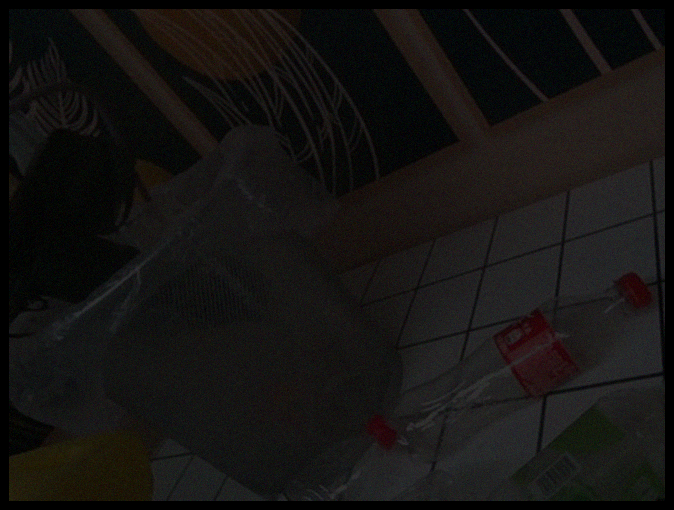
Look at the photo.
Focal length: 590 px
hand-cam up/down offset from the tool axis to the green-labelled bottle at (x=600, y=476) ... Down: 20.6 cm
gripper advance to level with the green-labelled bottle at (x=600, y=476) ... 18.1 cm
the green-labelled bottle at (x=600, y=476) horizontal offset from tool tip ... Right: 10.4 cm
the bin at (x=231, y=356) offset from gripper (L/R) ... Left: 16.1 cm
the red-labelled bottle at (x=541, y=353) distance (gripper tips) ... 37.9 cm
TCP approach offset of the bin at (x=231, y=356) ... 32.4 cm
